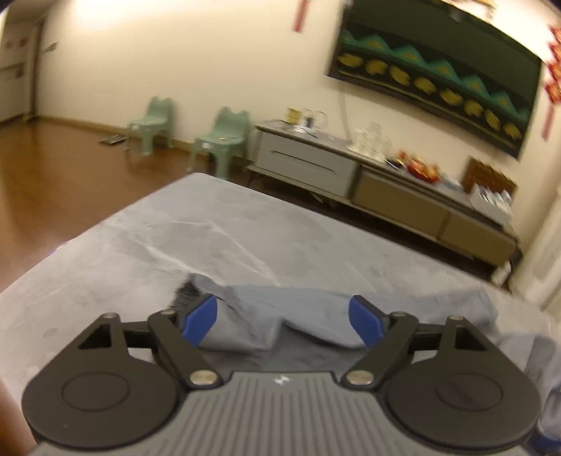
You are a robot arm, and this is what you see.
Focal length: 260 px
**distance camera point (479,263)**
150.9cm.

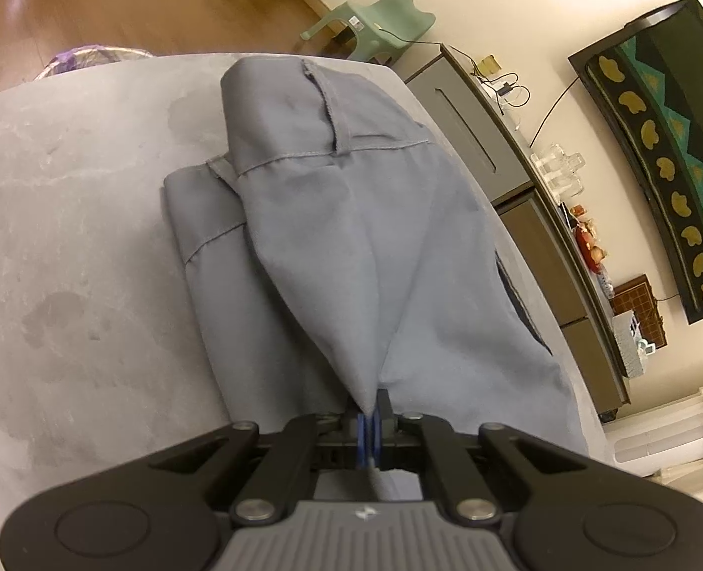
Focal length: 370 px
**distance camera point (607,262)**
157.9cm.

